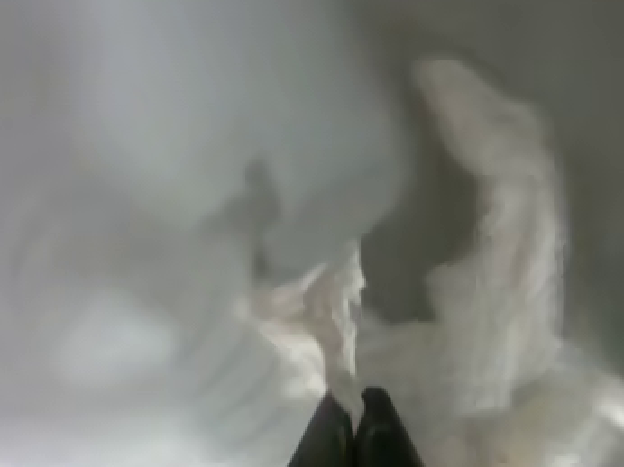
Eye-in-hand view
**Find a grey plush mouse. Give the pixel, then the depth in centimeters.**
I don't see any grey plush mouse in this image.

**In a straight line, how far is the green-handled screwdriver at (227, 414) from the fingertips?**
I can't spot any green-handled screwdriver.

**Give a pixel on a crumpled white tissue, and its distance along the optical axis in centimeters.**
(495, 283), 10.5 cm

